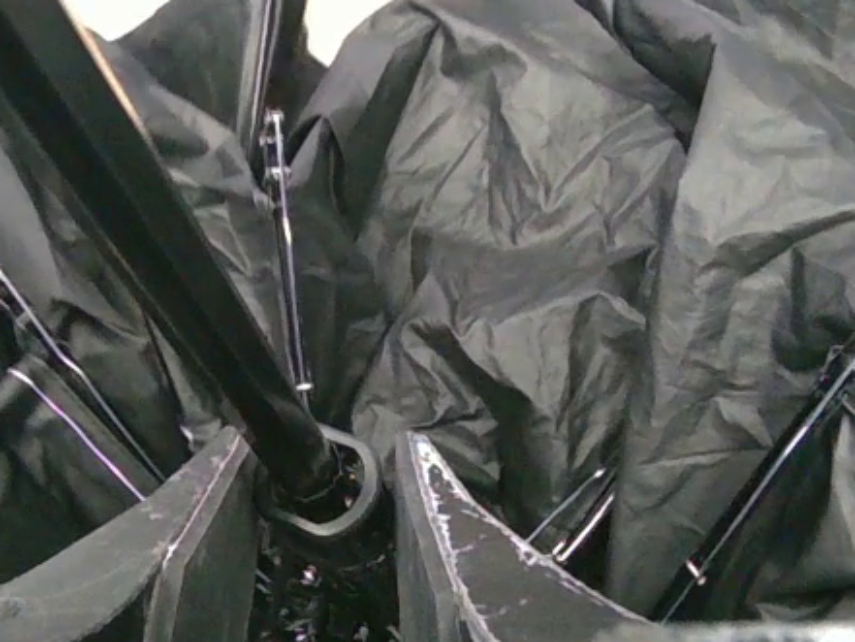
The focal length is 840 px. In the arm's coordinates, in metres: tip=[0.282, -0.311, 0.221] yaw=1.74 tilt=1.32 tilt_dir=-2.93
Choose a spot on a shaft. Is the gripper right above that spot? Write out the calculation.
Shaft: at (80, 117)
Where the gripper would land: (328, 452)
Gap right in the picture ≈ -0.006 m
Gap up in the picture ≈ 0.004 m
Picture right, in the arm's axes = (cos(yaw), sin(yaw)) = (cos(1.74), sin(1.74)) = (-0.168, 0.986)
Picture up, in the arm's axes = (-sin(yaw), cos(yaw)) = (-0.986, -0.168)
Move = gap right · picture right + gap up · picture up = -0.006 · (-0.168, 0.986) + 0.004 · (-0.986, -0.168) = (-0.003, -0.007) m
New position = tip + move = (0.282, -0.311) + (-0.003, -0.007) = (0.279, -0.318) m
Length of the move = √((-0.003)² + (-0.007)²) = 0.008 m
Lined up (within 0.02 m)? 0.008 < 0.02, so yes
